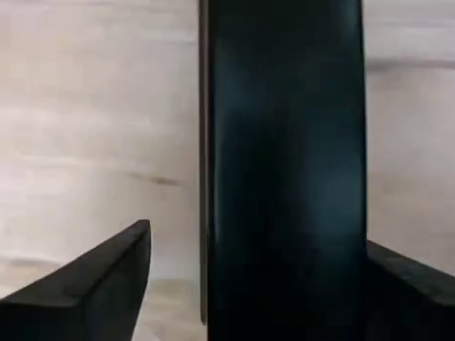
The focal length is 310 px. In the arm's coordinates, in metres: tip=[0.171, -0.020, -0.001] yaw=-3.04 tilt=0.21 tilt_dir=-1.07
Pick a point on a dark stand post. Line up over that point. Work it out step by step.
Dark stand post: at (284, 166)
Spot straight below the gripper: (227, 228)
Error right in the image ≈ 0.011 m
Error up in the image ≈ 0.027 m
Image right, in the arm's axes = (cos(yaw), sin(yaw)) = (cos(-3.04), sin(-3.04)) = (-0.995, -0.101)
Image up, in the arm's axes = (-sin(yaw), cos(yaw)) = (0.101, -0.995)
Move = error right × image right + error up × image up = 0.011 × (-0.995, -0.101) + 0.027 × (0.101, -0.995) = (-0.008, -0.028) m
New position = tip + move = (0.171, -0.020) + (-0.008, -0.028) = (0.163, -0.048) m
Distance to move = √((-0.008)² + (-0.028)²) = 0.029 m
Lined up before the move (within 0.02 m)? 0.029 ≥ 0.02, so no
